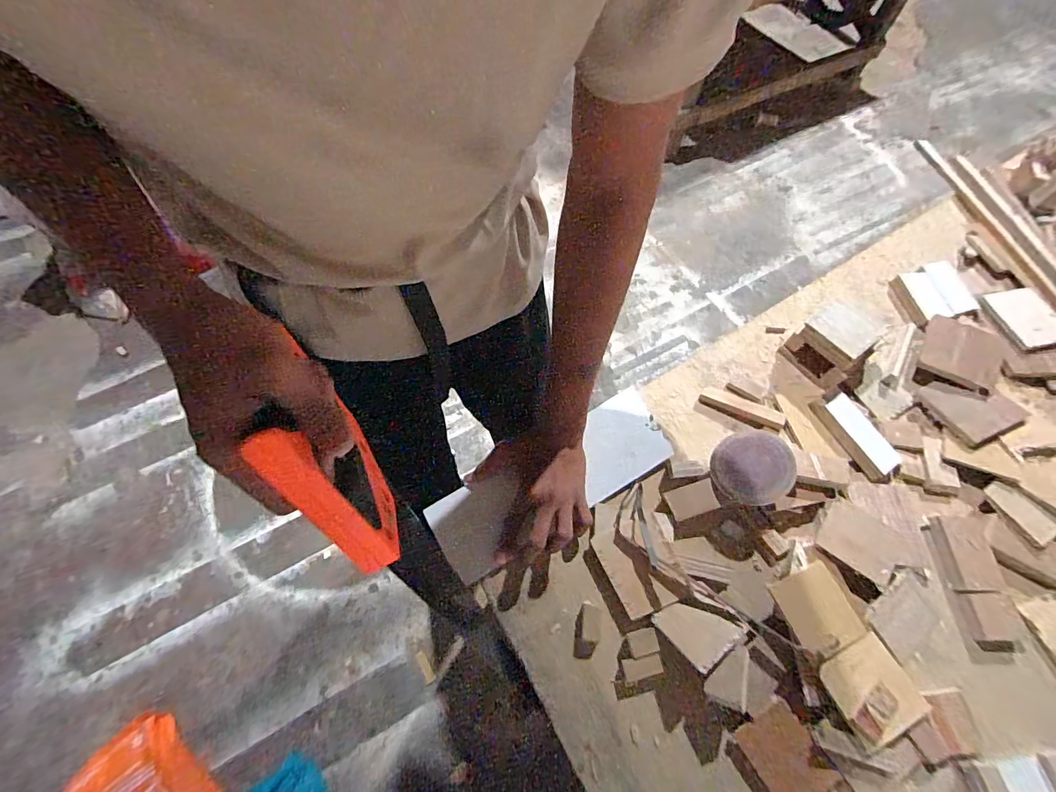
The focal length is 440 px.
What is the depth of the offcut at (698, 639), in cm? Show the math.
Opposite edges: (665, 607), (718, 663)
Real size ≈ 7.6 cm
Size in pixels = √((718 - 665)² + (663 - 607)²) = 77 px
Distance = focal length × real size / size in pixels = 440 × 7.6 / 77 = 43.4 cm
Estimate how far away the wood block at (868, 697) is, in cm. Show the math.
Opposite edges: (844, 648), (903, 734)
Real size ≈ 9.7 cm
Size in pixels = √((903 - 844)² + (734 - 648)²) = 104 px
Distance = focal length × real size / size in pixels = 440 × 9.7 / 104 = 41.0 cm
